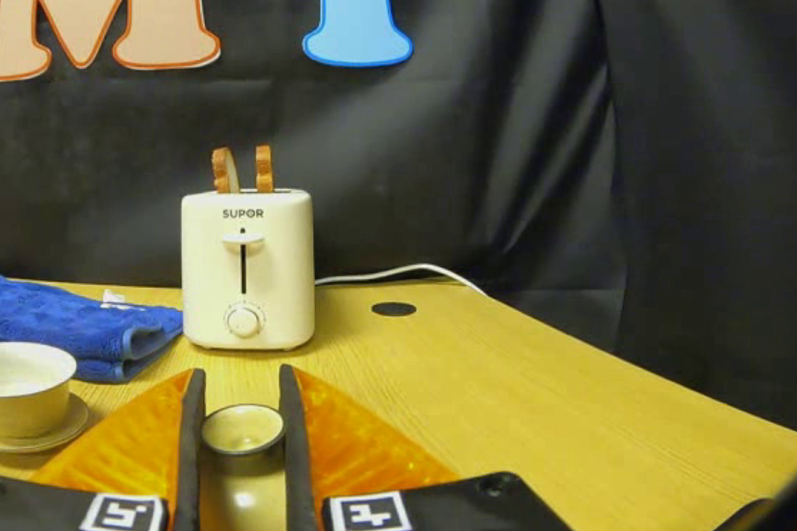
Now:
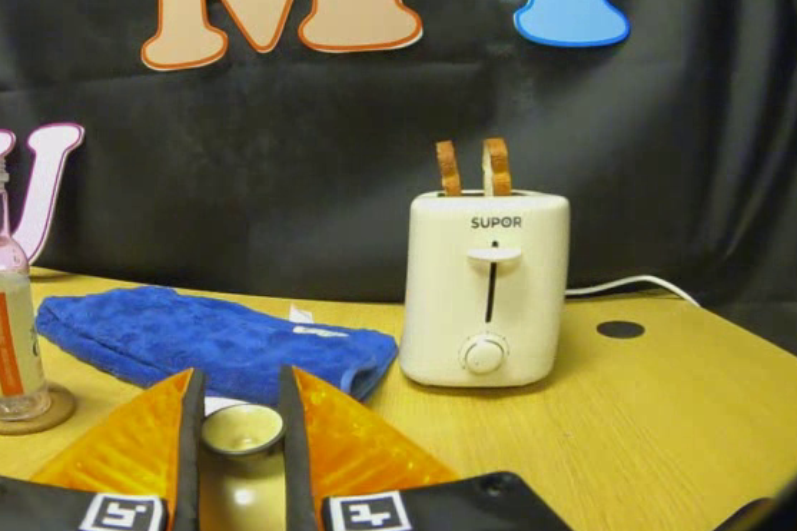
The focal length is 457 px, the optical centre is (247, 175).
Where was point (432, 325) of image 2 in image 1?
[204, 298]
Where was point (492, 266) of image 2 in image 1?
[242, 248]
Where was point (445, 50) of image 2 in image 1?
[240, 68]
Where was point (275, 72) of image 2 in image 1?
[91, 85]
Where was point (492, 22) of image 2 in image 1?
[286, 44]
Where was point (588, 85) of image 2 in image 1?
[369, 99]
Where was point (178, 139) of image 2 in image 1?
[5, 143]
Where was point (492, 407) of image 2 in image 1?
[260, 366]
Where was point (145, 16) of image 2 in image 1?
out of view
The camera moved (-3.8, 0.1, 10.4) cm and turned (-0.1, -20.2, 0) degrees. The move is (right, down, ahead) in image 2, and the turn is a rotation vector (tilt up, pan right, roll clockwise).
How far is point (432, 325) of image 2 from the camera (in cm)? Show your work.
Match in image 1: (204, 298)
Lens distortion: too large to triangulate
Estimated depth: about 32.9 cm
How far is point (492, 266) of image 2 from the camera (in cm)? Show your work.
Match in image 1: (242, 248)
Lens distortion: too large to triangulate
Estimated depth: about 30.0 cm
